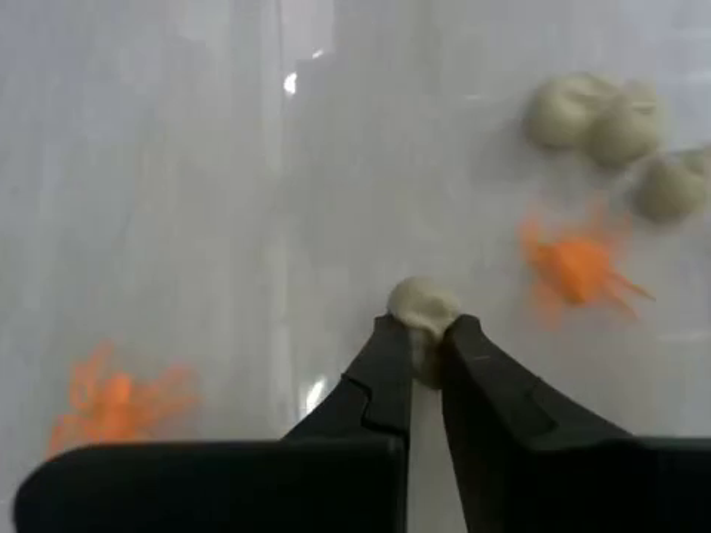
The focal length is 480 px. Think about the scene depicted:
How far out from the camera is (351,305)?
0.12 meters

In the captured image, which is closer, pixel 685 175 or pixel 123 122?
pixel 685 175

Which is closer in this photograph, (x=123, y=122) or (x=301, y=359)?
(x=301, y=359)

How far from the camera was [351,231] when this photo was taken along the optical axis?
0.12m

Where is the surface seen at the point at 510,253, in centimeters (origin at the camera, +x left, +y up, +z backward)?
(-3.8, 0.3, -11.5)

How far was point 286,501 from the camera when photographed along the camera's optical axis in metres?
0.04

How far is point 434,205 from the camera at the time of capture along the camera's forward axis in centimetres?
12.0

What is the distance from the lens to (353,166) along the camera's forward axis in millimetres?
126

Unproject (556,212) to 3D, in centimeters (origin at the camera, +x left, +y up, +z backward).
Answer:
(-5.0, 1.4, -11.7)

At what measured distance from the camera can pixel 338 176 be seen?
4.92 inches

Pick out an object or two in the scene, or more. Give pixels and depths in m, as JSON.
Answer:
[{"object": "small tan skull", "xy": [422, 305], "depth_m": 0.109}, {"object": "orange spider", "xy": [575, 267], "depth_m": 0.112}]

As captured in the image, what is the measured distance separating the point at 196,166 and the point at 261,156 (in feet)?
0.06

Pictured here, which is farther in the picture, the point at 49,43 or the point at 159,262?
the point at 49,43

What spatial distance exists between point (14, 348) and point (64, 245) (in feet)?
0.09

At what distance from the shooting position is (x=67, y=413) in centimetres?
11.3

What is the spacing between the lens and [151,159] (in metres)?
0.13

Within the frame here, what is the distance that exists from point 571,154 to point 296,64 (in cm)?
7.9

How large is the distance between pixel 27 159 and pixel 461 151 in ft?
0.38
